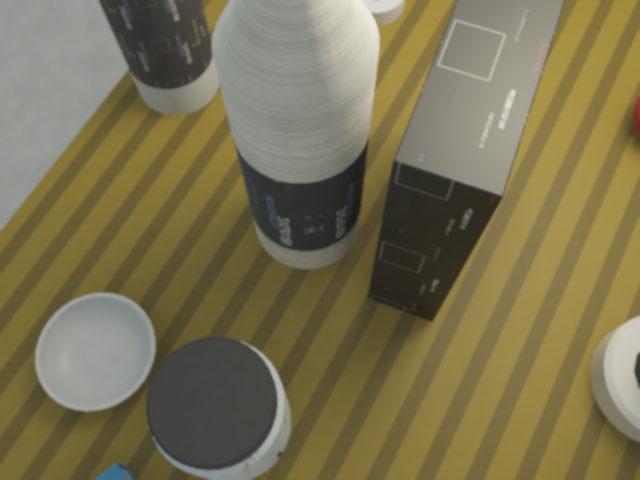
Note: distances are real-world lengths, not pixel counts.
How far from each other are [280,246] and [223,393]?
148 mm

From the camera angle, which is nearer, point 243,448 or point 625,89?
point 243,448

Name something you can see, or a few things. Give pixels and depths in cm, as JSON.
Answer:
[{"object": "jar", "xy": [218, 410], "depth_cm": 39.1}]

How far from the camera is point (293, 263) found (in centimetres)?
53.7

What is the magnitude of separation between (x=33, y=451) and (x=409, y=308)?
0.30 meters

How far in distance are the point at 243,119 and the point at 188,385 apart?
0.16m

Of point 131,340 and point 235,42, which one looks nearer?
point 235,42

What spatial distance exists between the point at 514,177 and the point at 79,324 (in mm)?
383

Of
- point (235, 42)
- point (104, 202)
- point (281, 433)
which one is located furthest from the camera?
point (104, 202)

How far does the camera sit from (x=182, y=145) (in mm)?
591

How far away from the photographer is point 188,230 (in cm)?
56.0

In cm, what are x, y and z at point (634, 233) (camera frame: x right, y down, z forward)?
(26.4, -0.5, 55.5)

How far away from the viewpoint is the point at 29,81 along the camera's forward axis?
69.40 inches

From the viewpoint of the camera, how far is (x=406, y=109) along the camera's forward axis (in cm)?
60.3

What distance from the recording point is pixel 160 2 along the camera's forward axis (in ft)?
1.56

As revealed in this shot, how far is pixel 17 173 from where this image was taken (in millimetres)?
1658

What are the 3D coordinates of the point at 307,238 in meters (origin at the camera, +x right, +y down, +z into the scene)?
(-0.009, -0.001, 0.484)

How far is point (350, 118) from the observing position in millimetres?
356
